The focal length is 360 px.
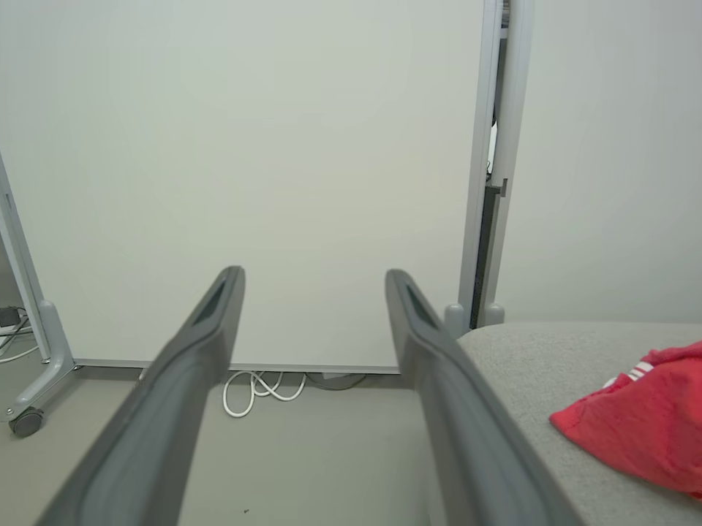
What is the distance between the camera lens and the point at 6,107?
63.4cm

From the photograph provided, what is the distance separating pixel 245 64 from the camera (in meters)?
0.613

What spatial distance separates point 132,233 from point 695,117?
3.557ft

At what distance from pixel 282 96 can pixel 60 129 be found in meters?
0.459

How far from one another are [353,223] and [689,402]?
55.0 cm

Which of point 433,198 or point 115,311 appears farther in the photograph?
point 115,311

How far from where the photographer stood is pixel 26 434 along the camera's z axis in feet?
2.334

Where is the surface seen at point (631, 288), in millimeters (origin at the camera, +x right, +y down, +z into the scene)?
(566, 51, 760)

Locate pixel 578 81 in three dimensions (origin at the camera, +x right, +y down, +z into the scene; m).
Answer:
(0.381, -0.306, 0.620)

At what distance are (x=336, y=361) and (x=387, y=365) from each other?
0.118m

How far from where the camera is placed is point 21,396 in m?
0.721

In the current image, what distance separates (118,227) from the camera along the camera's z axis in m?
0.724

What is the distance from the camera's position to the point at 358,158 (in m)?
0.671

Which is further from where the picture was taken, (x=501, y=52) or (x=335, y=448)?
(x=335, y=448)

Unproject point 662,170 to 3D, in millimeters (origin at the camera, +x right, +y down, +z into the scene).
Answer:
(560, -167, 670)

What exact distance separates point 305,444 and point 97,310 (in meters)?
0.579

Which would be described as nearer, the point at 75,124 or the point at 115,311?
the point at 75,124

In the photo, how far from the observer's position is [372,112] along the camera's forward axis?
64.2cm

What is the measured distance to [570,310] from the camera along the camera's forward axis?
782 millimetres

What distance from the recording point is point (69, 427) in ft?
2.433

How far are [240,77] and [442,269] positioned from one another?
533 millimetres
